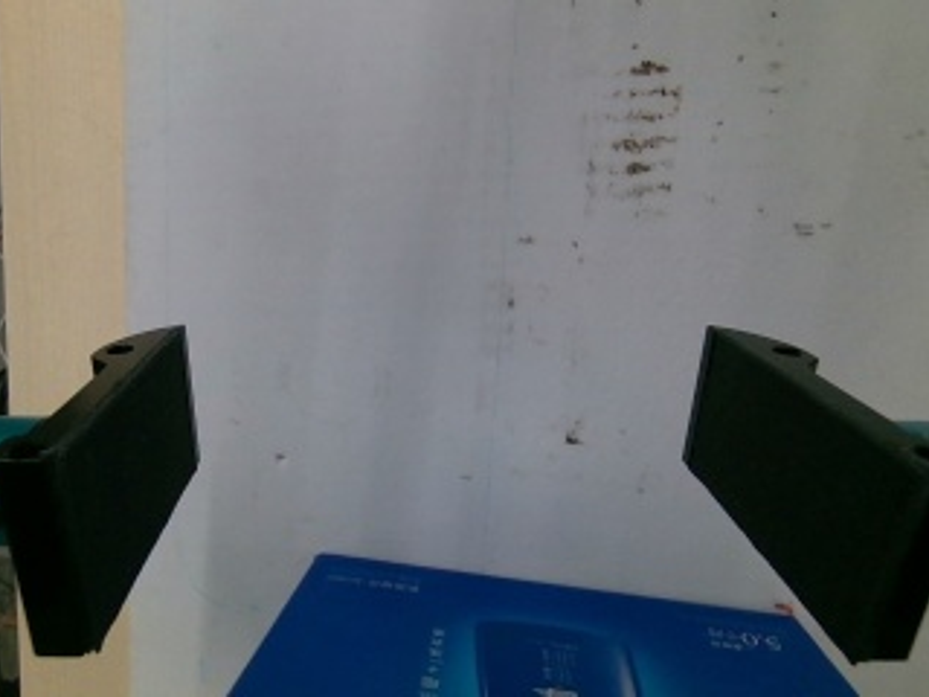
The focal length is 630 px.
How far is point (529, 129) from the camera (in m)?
0.30
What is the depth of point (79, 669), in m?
0.39
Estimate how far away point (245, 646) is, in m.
0.37
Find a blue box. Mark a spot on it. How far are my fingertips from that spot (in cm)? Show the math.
Where the fingertips would meet: pixel (440, 390), depth ≈ 11.4 cm
Blue box: pixel (393, 631), depth ≈ 27.9 cm
Forward = object depth − fingertip depth = 27.9 − 11.4 = 16.5 cm
Right of the fingertips ≈ -0.7 cm
Down from the fingertips ≈ 11.8 cm
Total distance = √(forward² + right² + down²) = √(16.5² + (-0.7)² + 11.8²) = 20.3 cm
